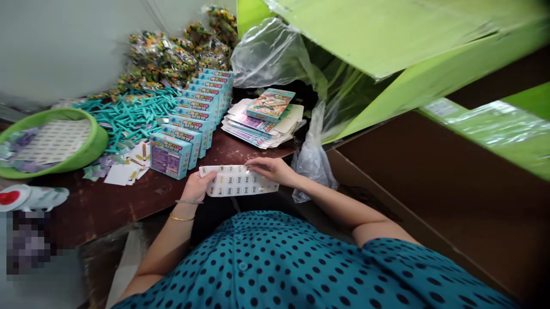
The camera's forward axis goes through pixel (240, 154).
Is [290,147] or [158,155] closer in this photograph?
[158,155]

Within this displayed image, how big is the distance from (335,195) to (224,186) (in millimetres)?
260

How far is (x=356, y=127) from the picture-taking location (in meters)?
0.357

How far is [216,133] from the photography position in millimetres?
584

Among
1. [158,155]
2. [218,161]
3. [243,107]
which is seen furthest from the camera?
[243,107]

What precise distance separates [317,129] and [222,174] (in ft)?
1.264

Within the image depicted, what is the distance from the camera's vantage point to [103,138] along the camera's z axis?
0.534 m

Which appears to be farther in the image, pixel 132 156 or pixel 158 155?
pixel 132 156

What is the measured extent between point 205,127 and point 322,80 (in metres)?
0.493

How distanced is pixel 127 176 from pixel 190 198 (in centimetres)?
36.2

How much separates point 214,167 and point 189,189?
0.089 metres

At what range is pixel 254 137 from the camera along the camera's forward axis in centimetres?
53.2

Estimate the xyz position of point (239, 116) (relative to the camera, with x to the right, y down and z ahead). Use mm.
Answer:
(-4, -210, 560)

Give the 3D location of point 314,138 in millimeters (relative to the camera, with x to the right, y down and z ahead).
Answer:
(257, -74, 470)

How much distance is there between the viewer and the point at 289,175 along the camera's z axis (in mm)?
311

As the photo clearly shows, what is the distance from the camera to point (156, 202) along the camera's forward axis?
1.528 ft

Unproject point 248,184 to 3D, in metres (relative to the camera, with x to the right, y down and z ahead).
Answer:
(0.021, 0.105, 0.359)

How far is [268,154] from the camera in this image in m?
0.526

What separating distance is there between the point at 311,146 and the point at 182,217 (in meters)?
0.472

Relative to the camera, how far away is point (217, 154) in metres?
0.538

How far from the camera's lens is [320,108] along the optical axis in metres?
0.492

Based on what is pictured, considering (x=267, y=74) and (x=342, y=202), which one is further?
(x=267, y=74)

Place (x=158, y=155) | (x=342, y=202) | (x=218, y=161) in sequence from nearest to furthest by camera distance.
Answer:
(x=342, y=202) → (x=158, y=155) → (x=218, y=161)
